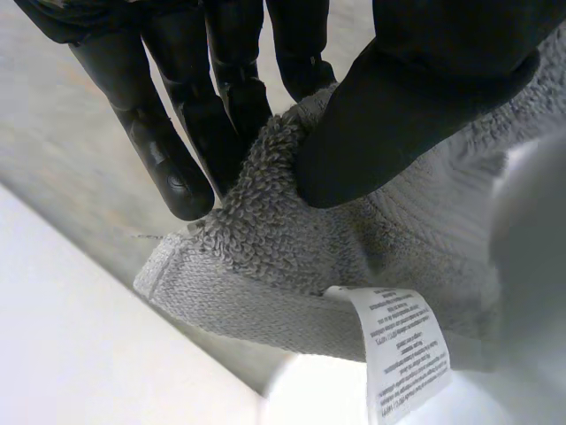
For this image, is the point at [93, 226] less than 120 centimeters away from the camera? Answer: yes
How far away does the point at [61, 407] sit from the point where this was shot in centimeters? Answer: 34.7 centimeters
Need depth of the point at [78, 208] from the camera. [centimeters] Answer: 59.8 centimeters
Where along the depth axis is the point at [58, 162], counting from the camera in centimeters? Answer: 59.2 centimeters
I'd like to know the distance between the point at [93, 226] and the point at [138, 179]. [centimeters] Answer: 11.4 centimeters
